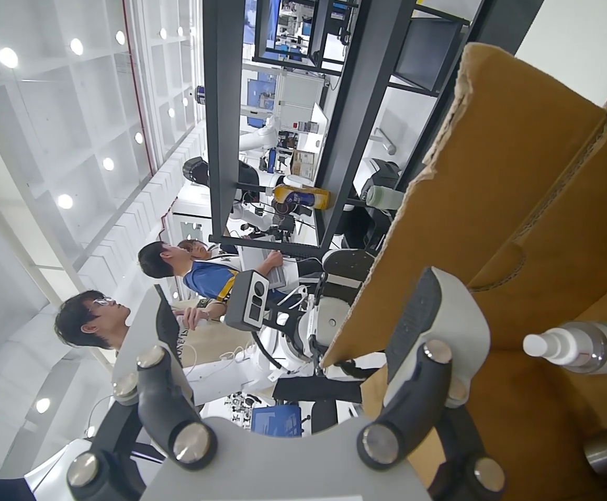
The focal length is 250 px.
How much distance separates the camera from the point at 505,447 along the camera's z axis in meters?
0.19

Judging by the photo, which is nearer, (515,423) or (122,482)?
(122,482)

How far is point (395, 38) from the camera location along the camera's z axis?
458mm

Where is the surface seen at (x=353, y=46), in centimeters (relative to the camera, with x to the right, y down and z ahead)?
(14.0, -57.2, 70.6)

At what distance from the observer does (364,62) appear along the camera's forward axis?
1.981ft

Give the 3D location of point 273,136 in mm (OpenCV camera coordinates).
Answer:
(-181, -644, 1476)

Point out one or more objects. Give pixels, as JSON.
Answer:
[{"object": "spray bottle", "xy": [583, 344]}]

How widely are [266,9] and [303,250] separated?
4.464 ft

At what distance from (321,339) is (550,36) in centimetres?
49.3

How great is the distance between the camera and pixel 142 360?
0.07 meters

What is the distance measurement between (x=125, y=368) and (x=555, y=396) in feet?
1.22

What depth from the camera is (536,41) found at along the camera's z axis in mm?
323

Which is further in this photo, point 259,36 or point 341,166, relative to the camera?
point 259,36

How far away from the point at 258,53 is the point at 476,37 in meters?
1.02

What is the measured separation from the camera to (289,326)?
32.9 centimetres

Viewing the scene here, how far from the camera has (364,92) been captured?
0.57 metres

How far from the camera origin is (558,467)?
186 millimetres

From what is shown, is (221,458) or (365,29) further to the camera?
(365,29)
